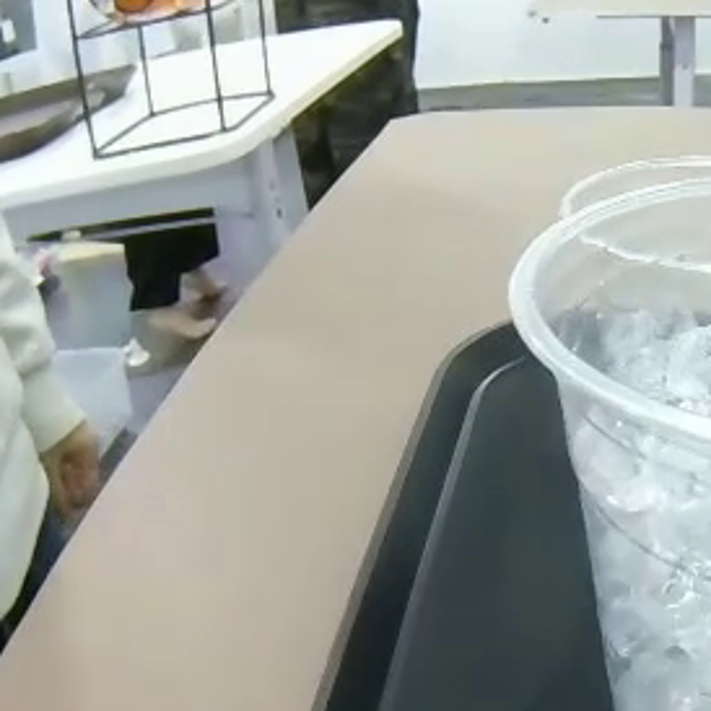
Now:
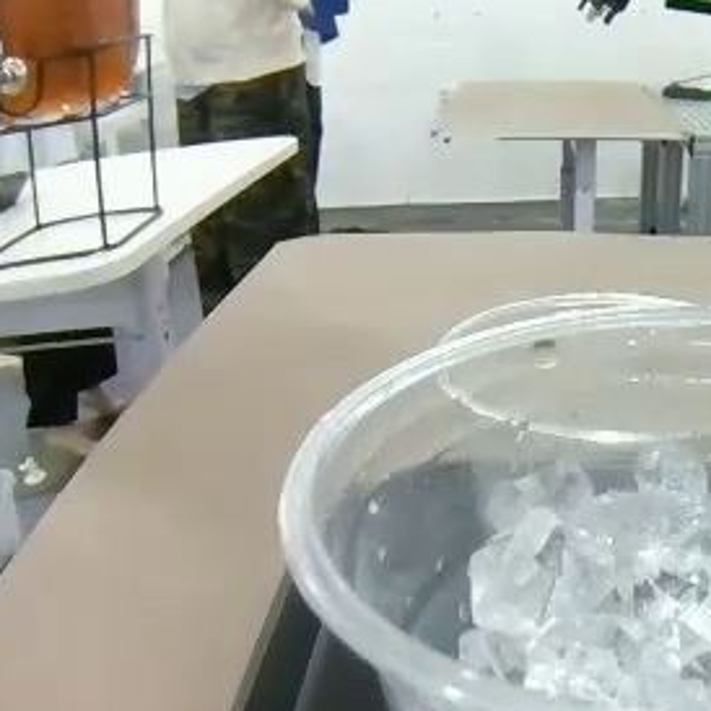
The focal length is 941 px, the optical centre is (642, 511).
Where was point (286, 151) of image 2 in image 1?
[392, 35]
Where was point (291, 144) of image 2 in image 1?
[397, 27]
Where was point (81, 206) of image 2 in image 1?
[196, 92]
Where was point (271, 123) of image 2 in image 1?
[369, 8]
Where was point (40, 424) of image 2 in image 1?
[143, 307]
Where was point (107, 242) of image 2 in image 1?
[224, 125]
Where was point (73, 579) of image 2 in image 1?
[223, 420]
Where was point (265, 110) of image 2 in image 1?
out of view
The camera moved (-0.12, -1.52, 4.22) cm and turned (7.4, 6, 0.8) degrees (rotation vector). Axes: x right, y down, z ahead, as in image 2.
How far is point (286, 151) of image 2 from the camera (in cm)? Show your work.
Match in image 1: (392, 35)
Lens distortion: too large to triangulate
Depth ≈ 99.4 cm
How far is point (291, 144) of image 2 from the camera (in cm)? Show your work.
Match in image 1: (397, 27)
Lens distortion: too large to triangulate
Depth ≈ 100.9 cm
